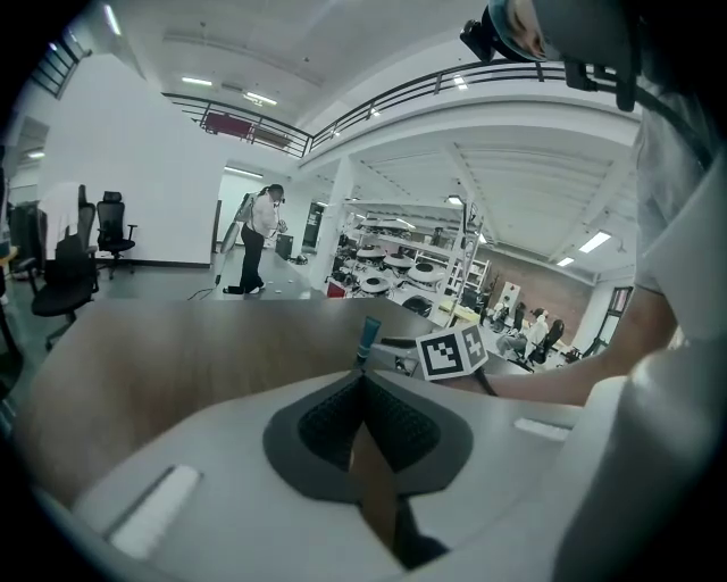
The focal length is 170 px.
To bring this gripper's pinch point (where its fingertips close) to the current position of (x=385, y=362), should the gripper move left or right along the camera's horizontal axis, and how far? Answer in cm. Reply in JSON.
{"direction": "right", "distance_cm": 3.4}

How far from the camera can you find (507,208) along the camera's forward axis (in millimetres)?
2672

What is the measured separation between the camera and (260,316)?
1.401 ft

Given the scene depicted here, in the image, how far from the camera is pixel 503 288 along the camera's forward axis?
406.6 centimetres

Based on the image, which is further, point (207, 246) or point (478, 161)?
point (207, 246)

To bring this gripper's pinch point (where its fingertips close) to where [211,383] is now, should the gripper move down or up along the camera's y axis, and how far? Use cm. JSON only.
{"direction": "down", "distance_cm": 9.4}

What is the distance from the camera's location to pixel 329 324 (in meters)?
0.503

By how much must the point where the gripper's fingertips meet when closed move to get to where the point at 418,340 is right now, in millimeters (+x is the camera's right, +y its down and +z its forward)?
(76, 22, 135)

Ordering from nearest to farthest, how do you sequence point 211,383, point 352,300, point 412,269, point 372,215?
point 211,383 → point 352,300 → point 412,269 → point 372,215

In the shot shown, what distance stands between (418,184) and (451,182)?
32.57 inches

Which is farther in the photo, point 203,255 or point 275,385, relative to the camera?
point 203,255

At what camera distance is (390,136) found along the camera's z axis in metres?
1.696

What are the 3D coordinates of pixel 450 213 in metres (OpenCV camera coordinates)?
(0.862, -0.754, 1.498)

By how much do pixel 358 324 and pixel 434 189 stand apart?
384.4 cm

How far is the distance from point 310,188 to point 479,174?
4.686m

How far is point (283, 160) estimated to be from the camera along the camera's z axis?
11.919 feet

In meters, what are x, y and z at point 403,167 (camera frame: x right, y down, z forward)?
(0.767, -2.267, 2.749)

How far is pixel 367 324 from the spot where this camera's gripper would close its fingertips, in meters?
0.258

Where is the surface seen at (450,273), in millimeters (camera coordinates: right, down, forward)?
(746, -141, 1362)

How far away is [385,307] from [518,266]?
17.010 ft

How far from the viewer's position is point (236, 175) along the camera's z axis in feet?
11.757

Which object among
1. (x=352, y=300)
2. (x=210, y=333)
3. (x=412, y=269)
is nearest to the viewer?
(x=210, y=333)

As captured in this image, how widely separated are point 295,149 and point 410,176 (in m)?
3.322

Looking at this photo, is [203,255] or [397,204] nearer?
[397,204]

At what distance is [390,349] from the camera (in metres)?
0.296

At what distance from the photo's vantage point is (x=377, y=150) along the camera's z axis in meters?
2.024

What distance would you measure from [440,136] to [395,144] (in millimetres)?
620
